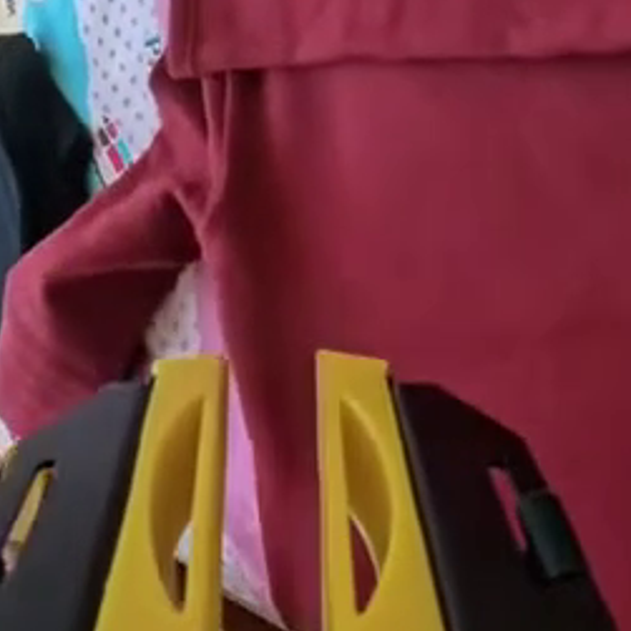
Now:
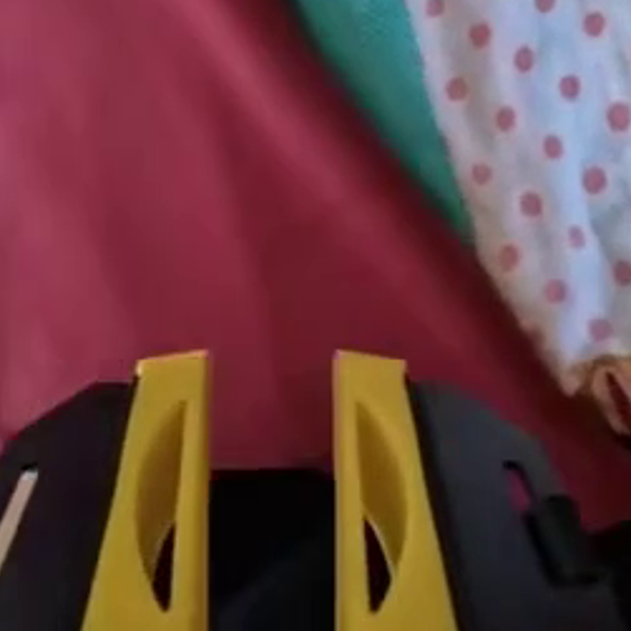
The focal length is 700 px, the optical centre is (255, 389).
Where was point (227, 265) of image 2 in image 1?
out of view
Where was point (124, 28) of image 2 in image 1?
out of view
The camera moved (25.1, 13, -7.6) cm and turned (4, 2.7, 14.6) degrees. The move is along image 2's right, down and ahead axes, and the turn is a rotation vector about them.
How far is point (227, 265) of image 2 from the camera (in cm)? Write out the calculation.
Match in image 1: out of view, so can't triangulate
Depth ~ 28.5 cm
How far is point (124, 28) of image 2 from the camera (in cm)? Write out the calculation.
Match in image 1: out of view, so can't triangulate
Depth ~ 27.8 cm
